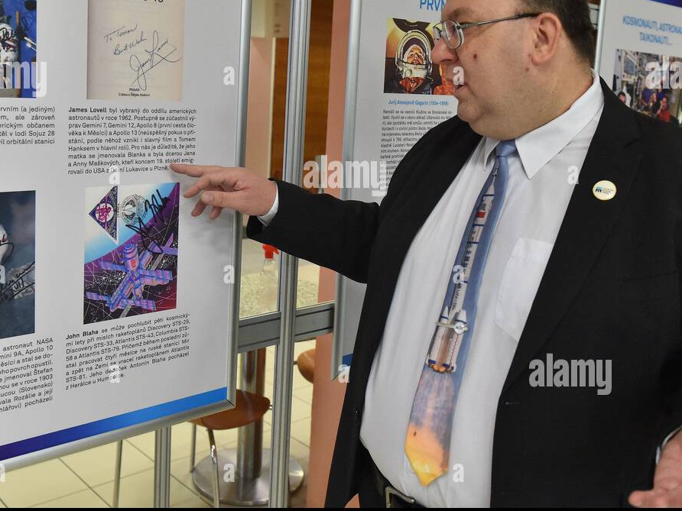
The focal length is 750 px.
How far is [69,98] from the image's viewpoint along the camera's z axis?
4.91 ft

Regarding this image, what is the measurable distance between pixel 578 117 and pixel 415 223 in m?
0.44

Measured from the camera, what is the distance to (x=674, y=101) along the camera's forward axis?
355cm

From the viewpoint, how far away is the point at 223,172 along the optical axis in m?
1.72

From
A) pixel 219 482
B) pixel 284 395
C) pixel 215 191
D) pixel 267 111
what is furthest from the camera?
pixel 267 111

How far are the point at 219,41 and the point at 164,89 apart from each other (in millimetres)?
185

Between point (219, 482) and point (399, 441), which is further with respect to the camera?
point (219, 482)

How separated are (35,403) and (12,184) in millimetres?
457

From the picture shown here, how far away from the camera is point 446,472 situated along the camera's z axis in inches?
61.7

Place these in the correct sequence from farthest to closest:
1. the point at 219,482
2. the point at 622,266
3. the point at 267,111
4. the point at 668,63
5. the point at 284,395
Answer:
the point at 267,111 > the point at 219,482 > the point at 668,63 > the point at 284,395 > the point at 622,266

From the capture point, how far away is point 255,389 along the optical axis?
4.28 m

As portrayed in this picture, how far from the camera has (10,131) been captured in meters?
1.42

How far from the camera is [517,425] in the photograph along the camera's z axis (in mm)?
1473

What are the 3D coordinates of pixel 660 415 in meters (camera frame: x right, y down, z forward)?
(0.64, 0.32, 1.52)

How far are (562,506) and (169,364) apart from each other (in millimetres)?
914

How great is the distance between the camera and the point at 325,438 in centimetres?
348

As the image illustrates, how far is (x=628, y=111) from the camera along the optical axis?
5.32 ft

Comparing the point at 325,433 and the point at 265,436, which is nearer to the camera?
the point at 325,433

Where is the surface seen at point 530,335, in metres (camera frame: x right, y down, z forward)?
(0.37, 0.15, 1.46)

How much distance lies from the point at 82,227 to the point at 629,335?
3.69 ft

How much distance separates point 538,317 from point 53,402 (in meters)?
1.01

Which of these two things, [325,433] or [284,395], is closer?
[284,395]

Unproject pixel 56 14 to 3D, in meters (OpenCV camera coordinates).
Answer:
(-0.56, -0.47, 1.45)
